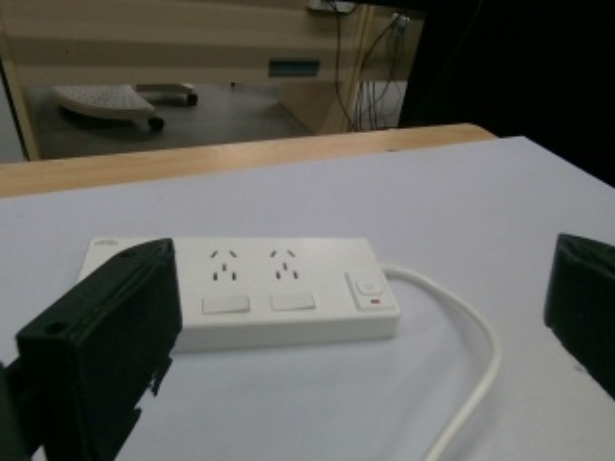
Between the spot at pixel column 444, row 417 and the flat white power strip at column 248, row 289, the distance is 151 millimeters.
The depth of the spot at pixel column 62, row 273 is 304 millimeters.
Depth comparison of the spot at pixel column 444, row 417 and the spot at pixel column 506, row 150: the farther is the spot at pixel column 506, row 150.
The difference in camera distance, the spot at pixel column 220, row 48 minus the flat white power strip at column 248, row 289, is 1118 millimeters.
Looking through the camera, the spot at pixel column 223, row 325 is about 262 millimeters away.
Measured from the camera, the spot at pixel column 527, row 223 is 464 millimeters away.
